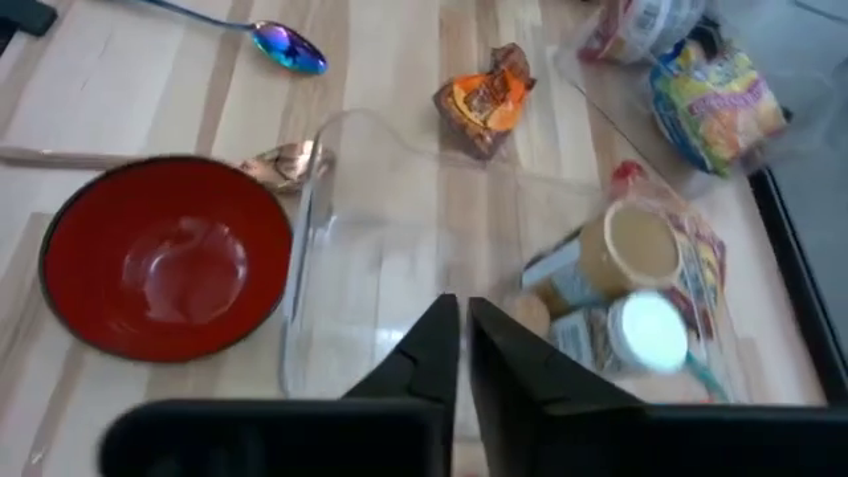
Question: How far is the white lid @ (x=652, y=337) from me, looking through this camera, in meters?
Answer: 0.24

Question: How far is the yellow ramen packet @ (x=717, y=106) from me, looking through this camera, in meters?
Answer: 0.42

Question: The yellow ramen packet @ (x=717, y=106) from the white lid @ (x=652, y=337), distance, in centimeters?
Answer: 31

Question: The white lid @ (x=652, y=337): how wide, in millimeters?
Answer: 47

